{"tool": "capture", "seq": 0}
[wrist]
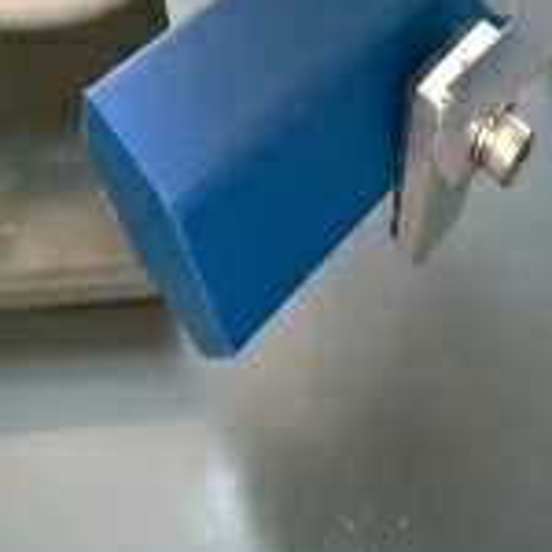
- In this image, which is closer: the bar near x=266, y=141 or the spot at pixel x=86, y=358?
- The bar near x=266, y=141
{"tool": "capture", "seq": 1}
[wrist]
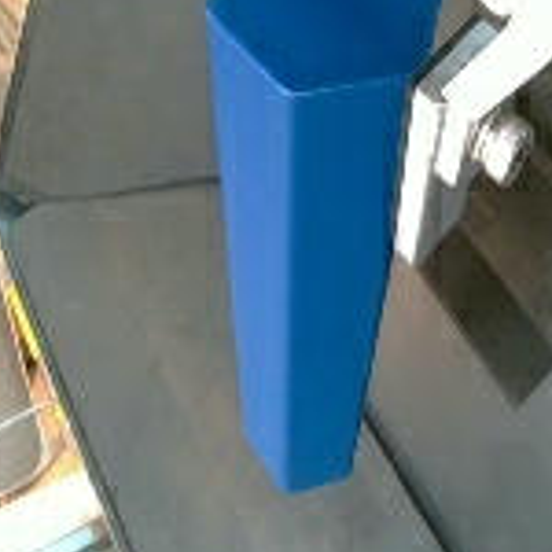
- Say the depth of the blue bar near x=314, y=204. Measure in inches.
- Around 4.9 in
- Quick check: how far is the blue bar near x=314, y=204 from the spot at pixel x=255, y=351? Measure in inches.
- Around 2.4 in
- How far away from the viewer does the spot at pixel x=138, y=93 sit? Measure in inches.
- Around 21.0 in
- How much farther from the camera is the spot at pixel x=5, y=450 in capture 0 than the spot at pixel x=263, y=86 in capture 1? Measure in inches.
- 5.5 in
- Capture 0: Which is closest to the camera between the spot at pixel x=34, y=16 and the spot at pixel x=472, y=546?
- The spot at pixel x=472, y=546
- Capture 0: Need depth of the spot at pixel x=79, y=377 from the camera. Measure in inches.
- Around 10.2 in
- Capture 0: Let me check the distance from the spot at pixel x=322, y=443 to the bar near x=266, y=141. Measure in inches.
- Around 6.3 in
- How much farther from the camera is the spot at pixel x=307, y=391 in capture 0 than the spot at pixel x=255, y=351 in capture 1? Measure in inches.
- 2.8 in
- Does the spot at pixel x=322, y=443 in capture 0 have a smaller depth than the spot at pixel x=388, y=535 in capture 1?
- Yep
